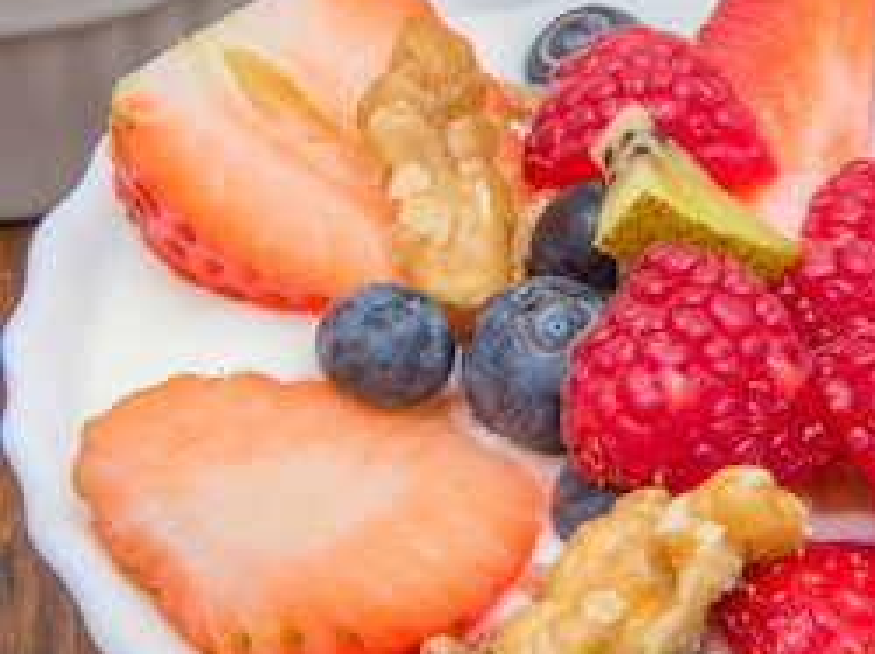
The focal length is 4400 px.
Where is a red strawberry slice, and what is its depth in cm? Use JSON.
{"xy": [302, 522], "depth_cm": 36.4}
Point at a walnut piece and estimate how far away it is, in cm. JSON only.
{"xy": [642, 582], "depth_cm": 35.4}
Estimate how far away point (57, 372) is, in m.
0.380
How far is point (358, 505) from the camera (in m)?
0.366
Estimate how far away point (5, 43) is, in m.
0.434
